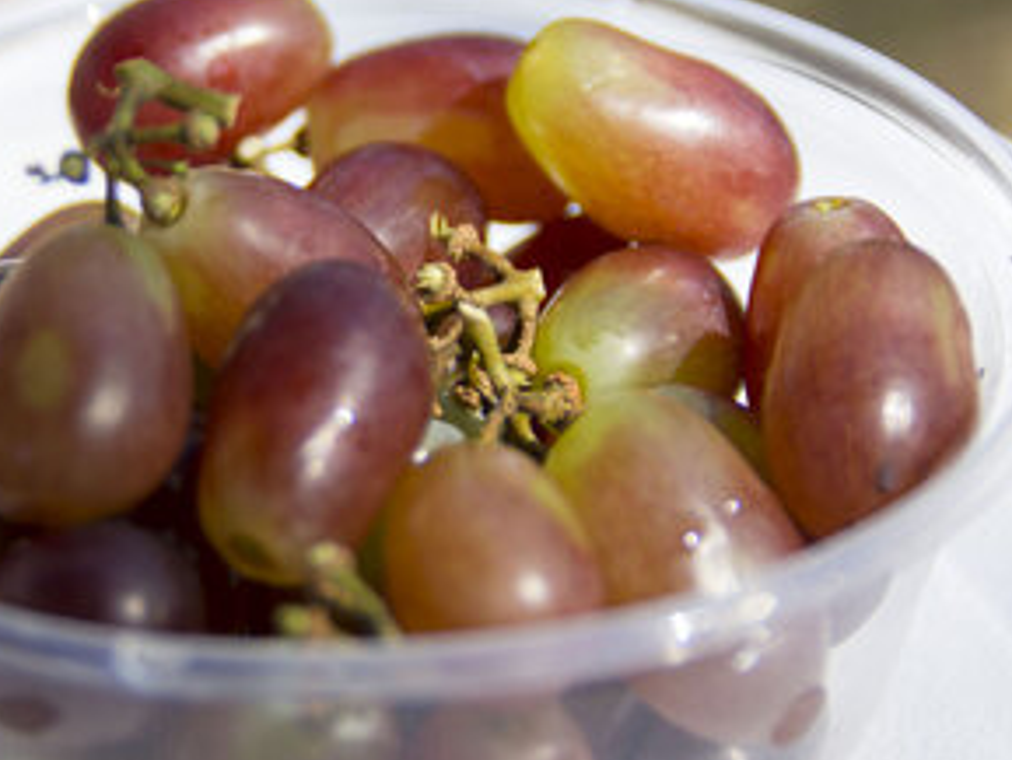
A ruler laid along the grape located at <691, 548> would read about 0.03 meters.
